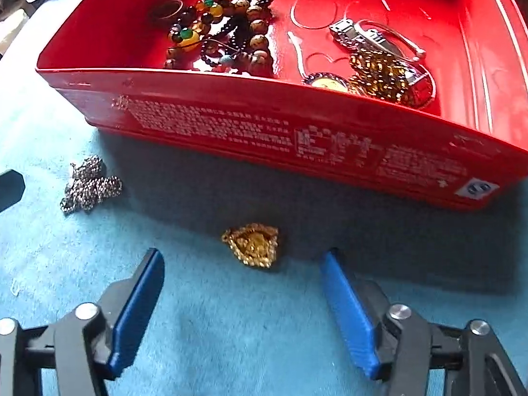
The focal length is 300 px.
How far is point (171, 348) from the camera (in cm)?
12.6
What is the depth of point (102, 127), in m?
0.168
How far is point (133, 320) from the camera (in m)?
0.077
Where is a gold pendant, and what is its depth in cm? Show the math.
Location: (253, 244)
Edge pixels: (247, 265), (250, 224)
Size in pixels = √((250 - 247)² + (265 - 224)²) = 41 px
Actual size ≈ 1.9 cm
Distance from the camera = focal length × actual size / size in pixels = 300 × 1.9 / 41 = 13.9 cm
